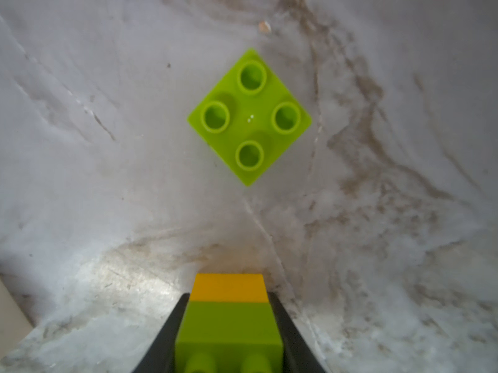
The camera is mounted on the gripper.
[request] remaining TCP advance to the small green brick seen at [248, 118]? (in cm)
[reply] roughly 1.1 centimetres
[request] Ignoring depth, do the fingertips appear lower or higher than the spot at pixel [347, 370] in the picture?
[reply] higher
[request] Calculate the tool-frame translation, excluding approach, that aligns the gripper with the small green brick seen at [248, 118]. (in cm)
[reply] 0.6 centimetres right, 7.5 centimetres up
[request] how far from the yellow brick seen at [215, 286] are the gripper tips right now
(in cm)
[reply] roughly 1.4 centimetres
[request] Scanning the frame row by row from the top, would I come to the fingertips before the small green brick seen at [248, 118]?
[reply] no
